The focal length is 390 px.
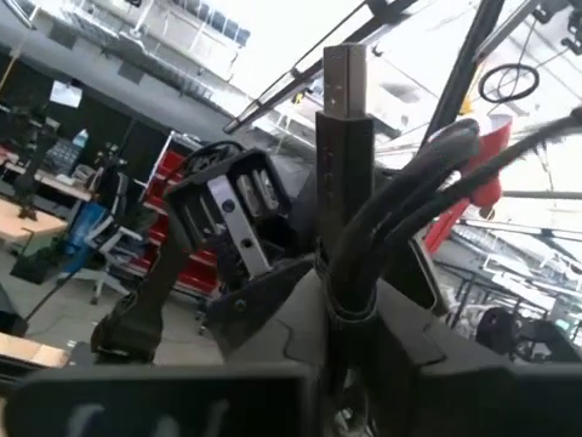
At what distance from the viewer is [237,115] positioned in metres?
4.640

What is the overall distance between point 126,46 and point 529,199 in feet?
15.045

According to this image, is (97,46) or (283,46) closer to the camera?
(283,46)

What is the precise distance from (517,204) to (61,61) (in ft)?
16.676

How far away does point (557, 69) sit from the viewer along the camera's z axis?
230.5 centimetres

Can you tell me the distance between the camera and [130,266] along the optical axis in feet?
11.954

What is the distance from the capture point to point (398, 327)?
2.81 inches

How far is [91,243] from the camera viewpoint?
138.88 inches

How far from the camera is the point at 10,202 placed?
2.142m

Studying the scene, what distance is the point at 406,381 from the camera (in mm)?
63

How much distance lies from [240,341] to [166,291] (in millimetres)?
441

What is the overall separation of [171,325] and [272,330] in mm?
4002

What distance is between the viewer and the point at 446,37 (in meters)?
2.765

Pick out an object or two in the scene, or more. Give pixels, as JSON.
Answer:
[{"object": "black USB cable", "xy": [403, 193]}]

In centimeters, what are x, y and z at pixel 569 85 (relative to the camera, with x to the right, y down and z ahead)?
(169.4, -80.9, 230.4)

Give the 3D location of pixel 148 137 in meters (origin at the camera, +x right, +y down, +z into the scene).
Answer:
(-1.608, -0.911, 4.509)

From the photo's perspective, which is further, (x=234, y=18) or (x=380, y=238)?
(x=234, y=18)

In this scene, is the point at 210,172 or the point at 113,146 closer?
the point at 210,172
